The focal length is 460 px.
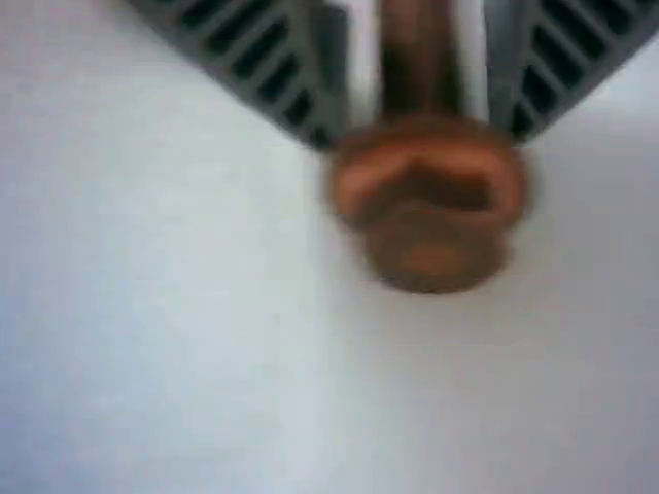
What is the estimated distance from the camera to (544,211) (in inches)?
4.68

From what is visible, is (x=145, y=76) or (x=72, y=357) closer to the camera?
(x=145, y=76)

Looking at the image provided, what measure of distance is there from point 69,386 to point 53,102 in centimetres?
9.3

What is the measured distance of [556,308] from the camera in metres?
0.13

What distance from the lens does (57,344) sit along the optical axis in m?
0.14

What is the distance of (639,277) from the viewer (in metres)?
0.13

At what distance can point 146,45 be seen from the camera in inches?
4.10

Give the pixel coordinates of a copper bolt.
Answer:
[427, 201]

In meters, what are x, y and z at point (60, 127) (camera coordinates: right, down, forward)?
(-0.065, -0.029, 0.114)

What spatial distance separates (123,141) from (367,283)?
0.240 ft

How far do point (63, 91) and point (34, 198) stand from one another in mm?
31

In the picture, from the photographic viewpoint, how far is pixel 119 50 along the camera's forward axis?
0.10 m

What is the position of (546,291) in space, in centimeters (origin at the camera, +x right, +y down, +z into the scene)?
(6.1, 1.2, 13.0)

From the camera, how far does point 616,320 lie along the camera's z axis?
0.13m

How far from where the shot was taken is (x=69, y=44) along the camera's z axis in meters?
0.10

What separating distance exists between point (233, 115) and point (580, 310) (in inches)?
4.27
